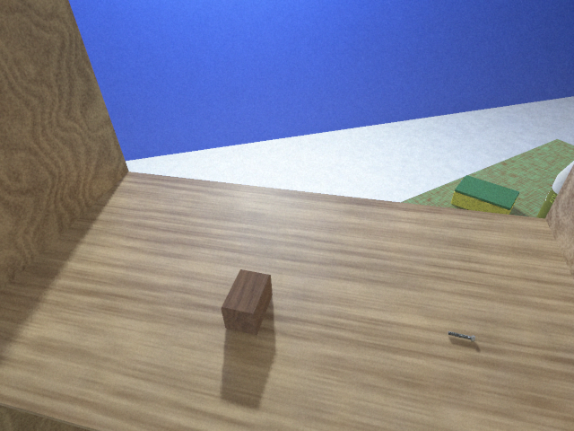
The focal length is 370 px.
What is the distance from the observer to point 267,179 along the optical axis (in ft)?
8.219

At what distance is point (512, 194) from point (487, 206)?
0.064 m

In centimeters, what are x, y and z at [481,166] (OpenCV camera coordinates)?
(134.3, -33.8, 254.3)

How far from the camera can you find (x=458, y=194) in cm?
81.0

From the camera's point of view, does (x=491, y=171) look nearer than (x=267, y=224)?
No

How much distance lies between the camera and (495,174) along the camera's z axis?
923 mm

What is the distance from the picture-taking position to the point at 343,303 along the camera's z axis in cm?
31.1

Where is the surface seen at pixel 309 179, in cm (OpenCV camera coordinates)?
(15.5, -24.6, 248.9)

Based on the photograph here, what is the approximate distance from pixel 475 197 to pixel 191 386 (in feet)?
2.386

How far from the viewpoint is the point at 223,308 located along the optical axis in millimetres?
278

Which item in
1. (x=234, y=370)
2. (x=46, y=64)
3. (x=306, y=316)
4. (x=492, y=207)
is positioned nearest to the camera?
(x=234, y=370)

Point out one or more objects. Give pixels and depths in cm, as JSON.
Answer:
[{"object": "sponge", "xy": [483, 196], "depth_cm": 78.8}, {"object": "block", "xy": [247, 302], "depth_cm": 28.1}]

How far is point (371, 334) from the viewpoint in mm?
287

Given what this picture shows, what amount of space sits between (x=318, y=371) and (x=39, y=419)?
333mm

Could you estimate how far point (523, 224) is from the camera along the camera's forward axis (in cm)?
38.0

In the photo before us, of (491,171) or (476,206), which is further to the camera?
(491,171)

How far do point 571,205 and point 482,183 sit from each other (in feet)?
1.702

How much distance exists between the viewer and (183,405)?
0.817 ft
